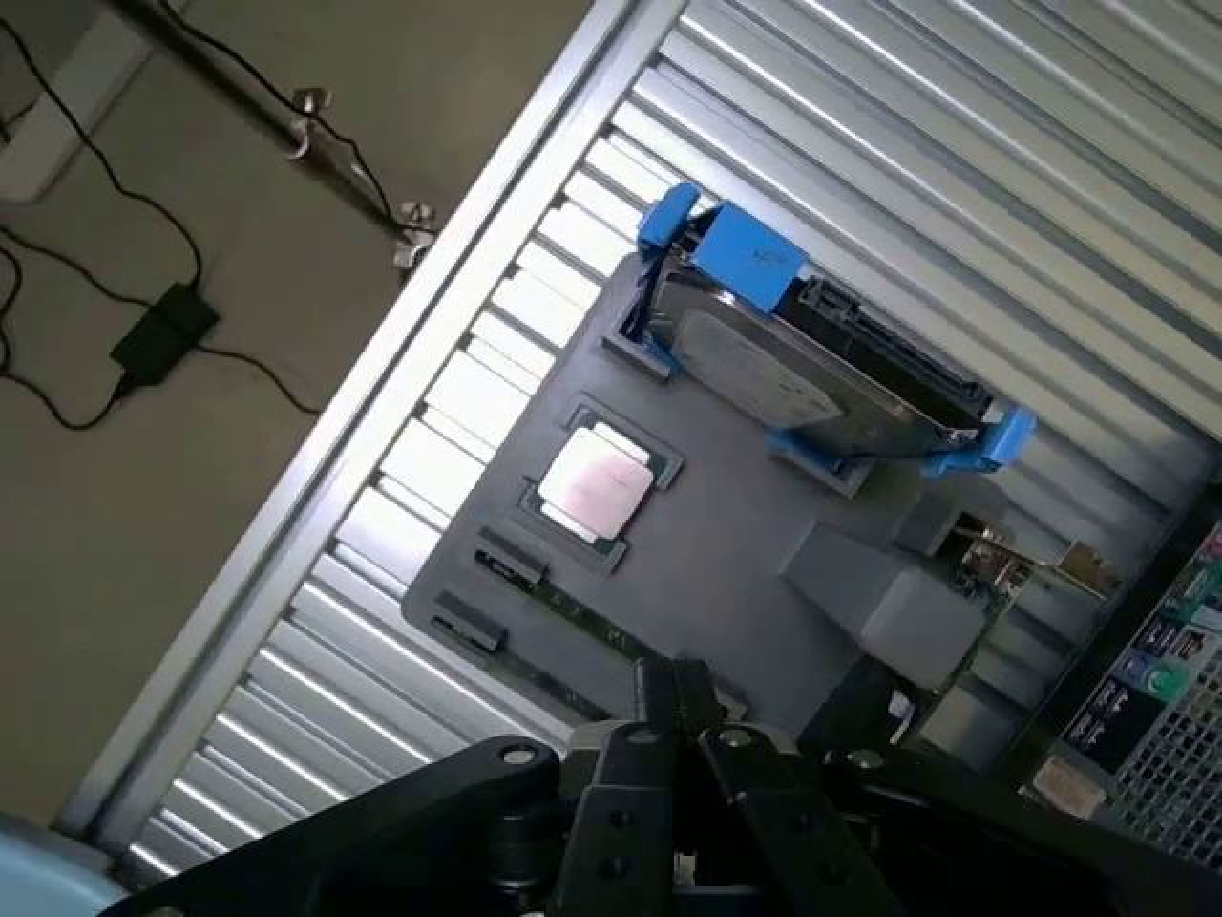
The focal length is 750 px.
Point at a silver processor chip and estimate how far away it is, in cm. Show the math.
Pixel: (600, 482)
Edges: (567, 528), (625, 438)
Span in pixels = sqrt((625 - 567)^2 + (528 - 438)^2) = 107 px
True span ≈ 4.9 cm
Distance = focal length * true span / span in pixels = 750 * 4.9 / 107 = 34.3 cm
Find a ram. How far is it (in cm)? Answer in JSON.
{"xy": [548, 604], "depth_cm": 33.8}
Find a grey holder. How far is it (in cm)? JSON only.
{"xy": [743, 518], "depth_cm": 35.3}
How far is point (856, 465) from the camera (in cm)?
31.5
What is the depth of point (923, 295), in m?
0.360
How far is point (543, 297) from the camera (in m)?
0.361
